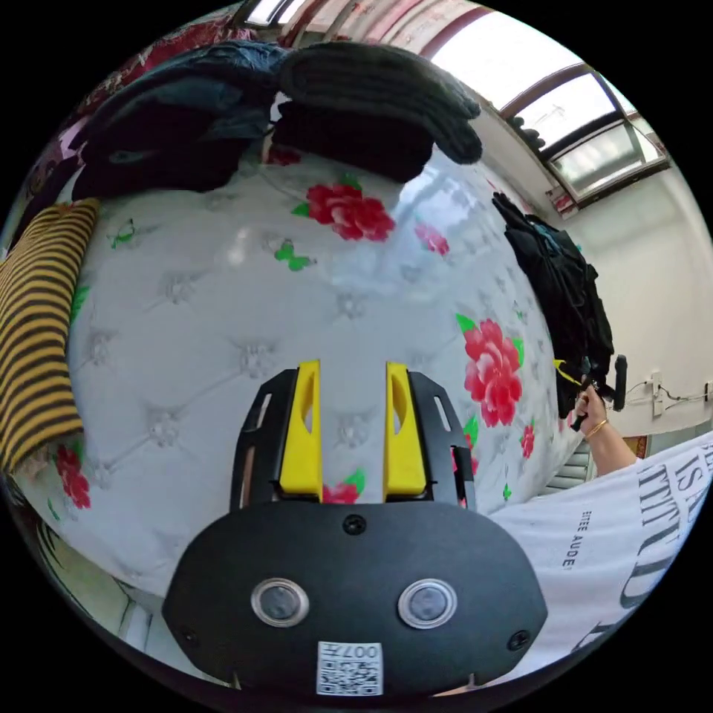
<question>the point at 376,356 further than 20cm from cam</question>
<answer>Yes.</answer>
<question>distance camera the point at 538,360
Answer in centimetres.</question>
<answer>50.5cm or so.</answer>
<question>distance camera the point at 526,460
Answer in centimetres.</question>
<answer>Approximately 41.1cm.</answer>
